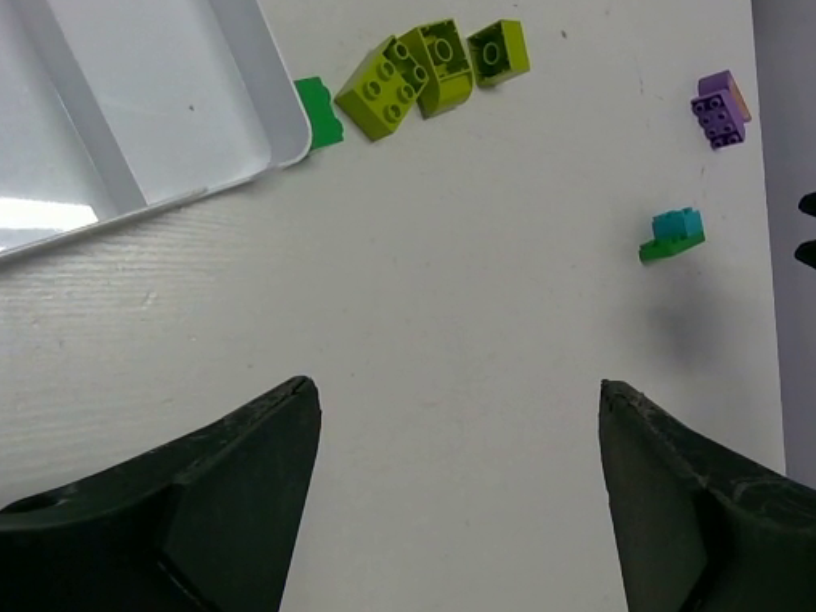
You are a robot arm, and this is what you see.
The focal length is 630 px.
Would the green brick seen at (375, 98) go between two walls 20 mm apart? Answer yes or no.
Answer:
no
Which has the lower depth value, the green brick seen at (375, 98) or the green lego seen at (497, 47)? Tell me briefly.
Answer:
The green brick, it seems.
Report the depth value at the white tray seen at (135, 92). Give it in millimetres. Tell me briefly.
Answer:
267 mm from the camera.
